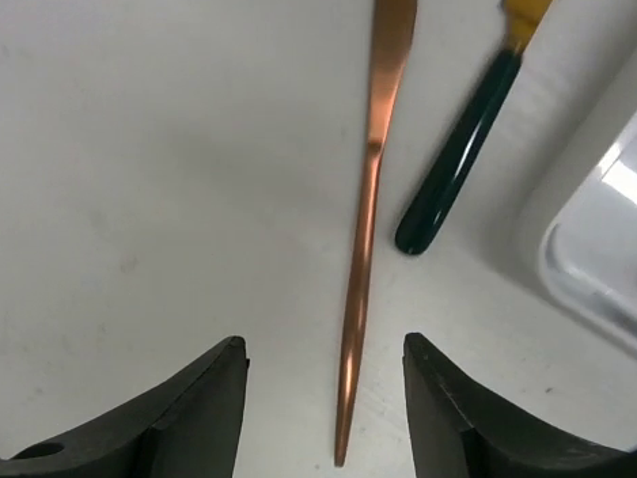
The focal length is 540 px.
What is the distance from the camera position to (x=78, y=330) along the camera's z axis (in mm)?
240

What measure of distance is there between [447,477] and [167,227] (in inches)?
6.74

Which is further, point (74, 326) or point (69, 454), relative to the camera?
point (74, 326)

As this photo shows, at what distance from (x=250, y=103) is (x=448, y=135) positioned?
76mm

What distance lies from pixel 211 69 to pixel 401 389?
5.89 inches

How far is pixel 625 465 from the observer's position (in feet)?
0.12

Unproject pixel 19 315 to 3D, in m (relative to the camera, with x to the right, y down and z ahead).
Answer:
(-0.133, 0.034, 0.243)

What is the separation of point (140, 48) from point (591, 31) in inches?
6.52

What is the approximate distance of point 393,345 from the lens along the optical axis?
0.22 metres

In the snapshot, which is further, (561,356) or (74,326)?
(74,326)

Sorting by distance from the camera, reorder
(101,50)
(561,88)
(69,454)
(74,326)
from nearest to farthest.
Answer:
1. (69,454)
2. (561,88)
3. (101,50)
4. (74,326)

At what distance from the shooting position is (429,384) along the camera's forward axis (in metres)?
0.10

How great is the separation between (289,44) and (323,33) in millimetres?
13

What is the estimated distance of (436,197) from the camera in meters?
0.20

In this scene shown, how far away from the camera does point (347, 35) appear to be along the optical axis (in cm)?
20.1

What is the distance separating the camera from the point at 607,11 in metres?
0.19

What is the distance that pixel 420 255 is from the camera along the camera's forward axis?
0.21 meters

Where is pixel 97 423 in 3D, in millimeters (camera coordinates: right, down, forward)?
(-36, 30, 88)

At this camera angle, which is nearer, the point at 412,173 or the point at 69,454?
the point at 69,454

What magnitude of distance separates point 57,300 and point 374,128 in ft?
0.51

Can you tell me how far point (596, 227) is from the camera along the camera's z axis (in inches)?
7.76

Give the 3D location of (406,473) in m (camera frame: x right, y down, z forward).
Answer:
(0.040, 0.105, 0.232)

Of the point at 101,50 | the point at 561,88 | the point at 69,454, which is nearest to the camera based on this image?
the point at 69,454
